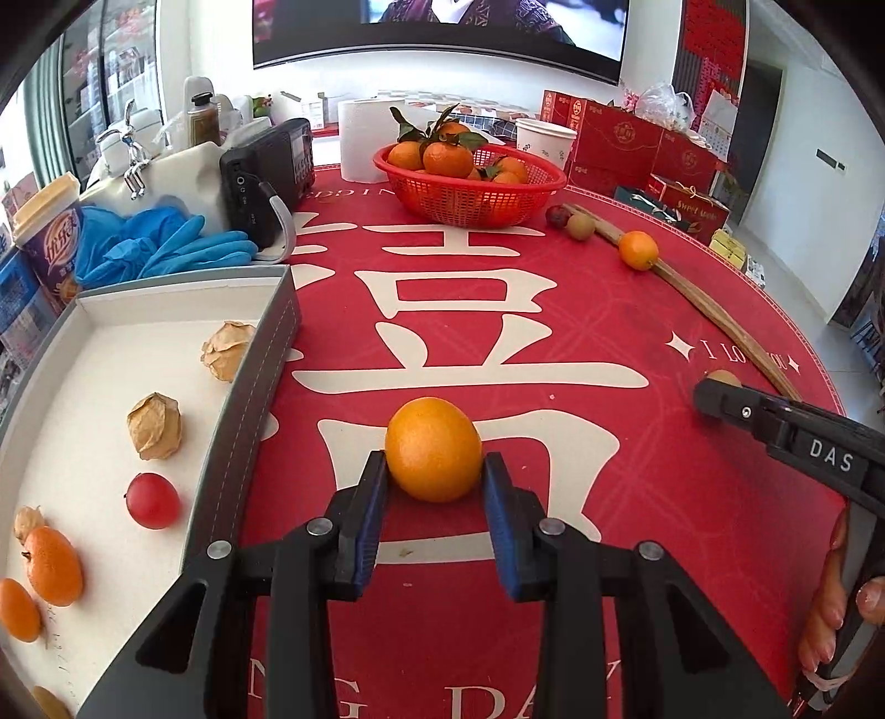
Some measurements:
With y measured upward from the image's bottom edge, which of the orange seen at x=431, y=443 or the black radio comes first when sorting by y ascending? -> The orange.
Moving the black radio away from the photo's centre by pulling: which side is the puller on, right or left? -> Left.
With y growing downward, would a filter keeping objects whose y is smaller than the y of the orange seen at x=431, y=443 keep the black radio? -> Yes.
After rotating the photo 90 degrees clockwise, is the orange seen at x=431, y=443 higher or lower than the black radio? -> Lower.
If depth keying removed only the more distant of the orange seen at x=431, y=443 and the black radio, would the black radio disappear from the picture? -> Yes.
